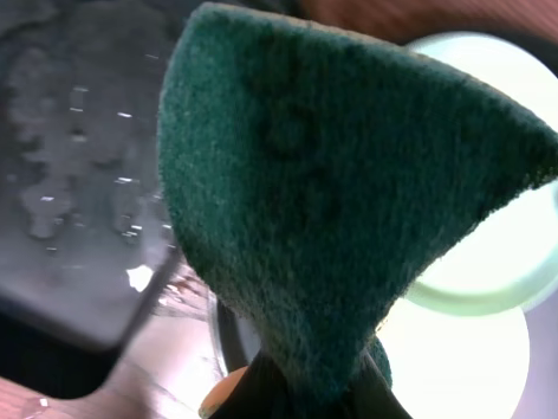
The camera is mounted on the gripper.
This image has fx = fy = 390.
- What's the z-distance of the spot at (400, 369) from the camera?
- 0.287 metres
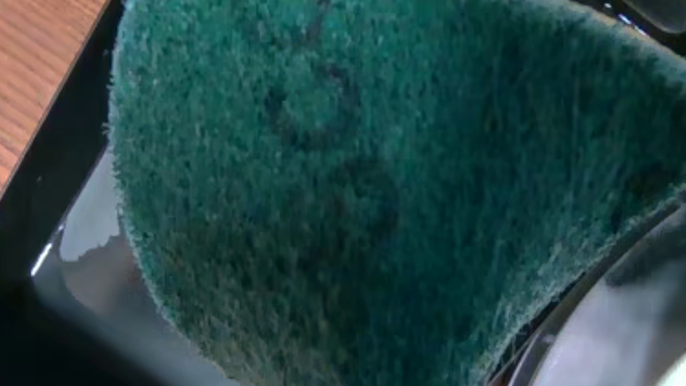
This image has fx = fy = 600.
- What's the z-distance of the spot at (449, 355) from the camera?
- 0.063 metres
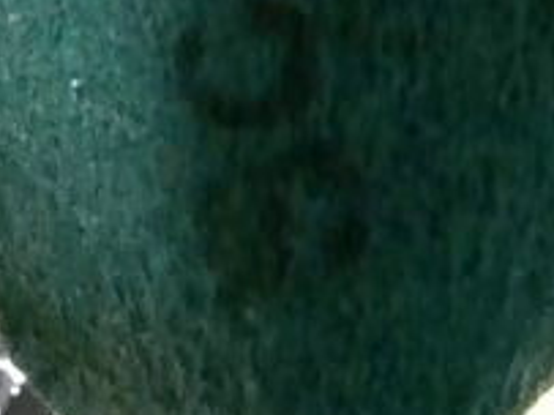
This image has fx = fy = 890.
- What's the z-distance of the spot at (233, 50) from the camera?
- 0.066 metres
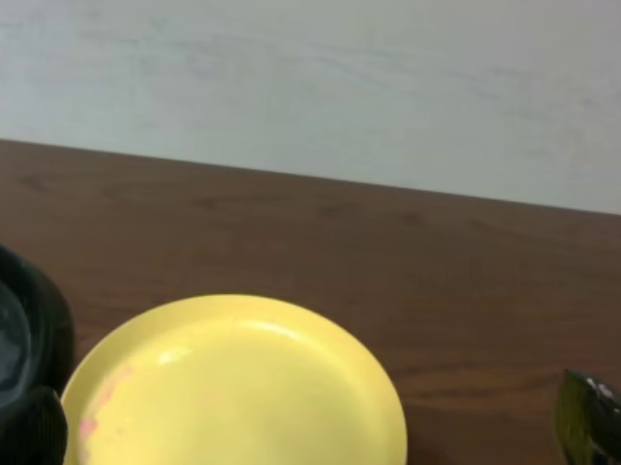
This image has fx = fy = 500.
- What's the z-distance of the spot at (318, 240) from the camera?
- 0.500 metres
